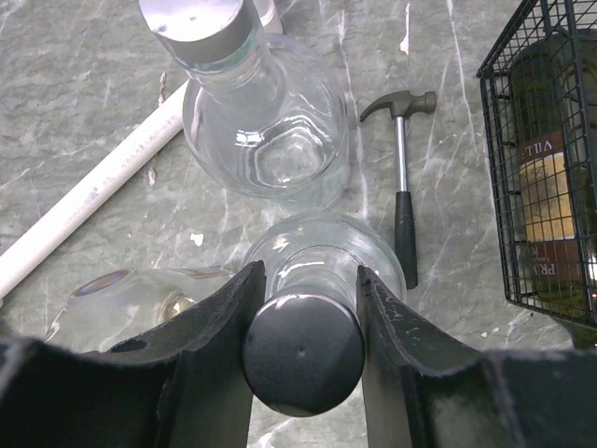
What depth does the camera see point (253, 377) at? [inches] Looks like 4.2 inches.
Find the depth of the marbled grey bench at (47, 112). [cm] It's roughly 39.2 centimetres from the lens.
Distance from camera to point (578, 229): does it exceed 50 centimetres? No
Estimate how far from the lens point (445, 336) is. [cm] Its depth is about 8.3 centimetres.
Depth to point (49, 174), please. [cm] 38.6 centimetres.
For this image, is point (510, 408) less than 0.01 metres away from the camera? No
